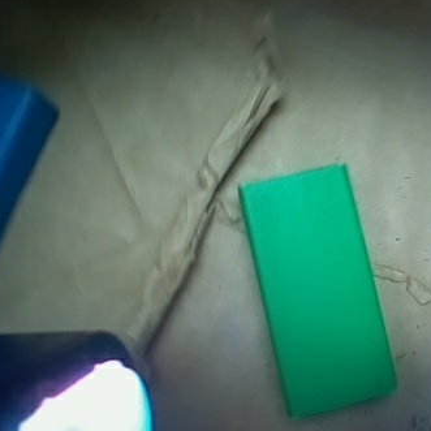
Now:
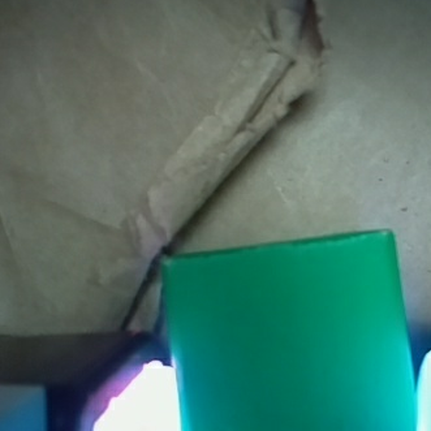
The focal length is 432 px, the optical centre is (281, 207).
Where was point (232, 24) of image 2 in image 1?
[235, 75]
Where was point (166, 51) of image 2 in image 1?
[204, 92]
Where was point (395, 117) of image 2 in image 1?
[325, 111]
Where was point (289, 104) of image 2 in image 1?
[270, 106]
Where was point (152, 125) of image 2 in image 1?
[204, 129]
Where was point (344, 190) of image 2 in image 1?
[304, 151]
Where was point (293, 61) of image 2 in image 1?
[268, 87]
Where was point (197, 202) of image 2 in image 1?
[231, 164]
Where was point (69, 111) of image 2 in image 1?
[160, 128]
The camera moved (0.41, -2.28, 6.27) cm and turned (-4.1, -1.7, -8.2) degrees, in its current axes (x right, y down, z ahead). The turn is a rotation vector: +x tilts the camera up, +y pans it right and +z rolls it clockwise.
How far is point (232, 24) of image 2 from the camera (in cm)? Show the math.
In image 1: (235, 75)
Lens distortion: small
Without the rotation = (235, 75) rotated by (4.1, 1.7, 8.2) degrees = (269, 36)
Parallax in x = 269 − 232 = 37 px
Pixels from centre = 269 − 281 = -12 px
Depth = (focal length × move right − pixels from centre × move ahead) ÷ parallax = (432 × 0.41 − (-12) × 6.27) ÷ 37 = (177.12 − (-75.24)) ÷ 37 = 252.36 ÷ 37 = 6.8 cm
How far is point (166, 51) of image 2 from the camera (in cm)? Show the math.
In image 1: (204, 92)
Lens distortion: small
Without the rotation = (204, 92) rotated by (4.1, 1.7, 8.2) degrees = (235, 50)
Parallax in x = 235 − 166 = 69 px
Pixels from centre = 235 − 281 = -46 px
Depth = (focal length × move right − pixels from centre × move ahead) ÷ parallax = (432 × 0.41 − (-46) × 6.27) ÷ 69 = (177.12 − (-288.42)) ÷ 69 = 465.54 ÷ 69 = 6.7 cm
